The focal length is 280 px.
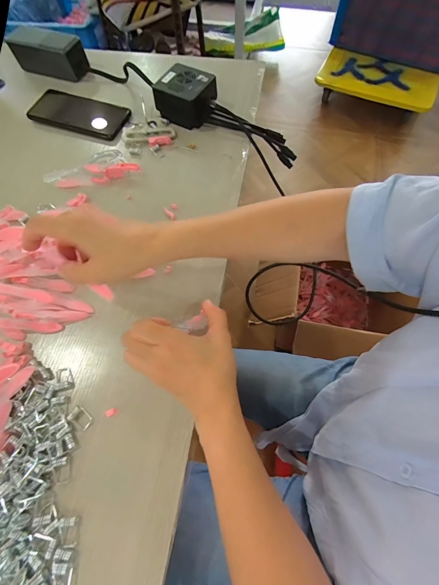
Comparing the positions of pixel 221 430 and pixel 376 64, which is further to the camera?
pixel 376 64

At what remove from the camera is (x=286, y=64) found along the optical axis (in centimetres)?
182.6

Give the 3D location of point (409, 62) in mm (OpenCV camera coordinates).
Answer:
(995, -1206, 1451)

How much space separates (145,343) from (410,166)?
69.84 inches

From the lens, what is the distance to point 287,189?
4.247 ft

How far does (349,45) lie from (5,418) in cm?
213.7

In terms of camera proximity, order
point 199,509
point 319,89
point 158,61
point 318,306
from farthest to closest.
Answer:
point 319,89 > point 318,306 > point 158,61 > point 199,509

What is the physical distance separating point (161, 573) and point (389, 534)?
187mm

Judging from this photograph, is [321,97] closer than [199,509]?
No

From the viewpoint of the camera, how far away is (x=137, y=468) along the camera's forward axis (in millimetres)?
268

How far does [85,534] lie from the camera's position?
0.245 meters

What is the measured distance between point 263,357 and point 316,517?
0.889ft

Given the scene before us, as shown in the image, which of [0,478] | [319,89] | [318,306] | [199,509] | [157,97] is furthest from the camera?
[319,89]

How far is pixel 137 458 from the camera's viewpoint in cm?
27.1

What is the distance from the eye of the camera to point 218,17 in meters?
1.863

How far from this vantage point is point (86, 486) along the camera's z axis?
0.260 meters

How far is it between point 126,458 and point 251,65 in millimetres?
639

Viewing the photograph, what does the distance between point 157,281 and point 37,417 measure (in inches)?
7.29

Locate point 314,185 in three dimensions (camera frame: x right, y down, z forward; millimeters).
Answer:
(460, -519, 1345)

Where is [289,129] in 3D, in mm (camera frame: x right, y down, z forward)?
(394, -912, 1556)

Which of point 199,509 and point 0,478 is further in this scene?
point 199,509

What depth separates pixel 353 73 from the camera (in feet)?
4.811

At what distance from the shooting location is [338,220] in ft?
0.854
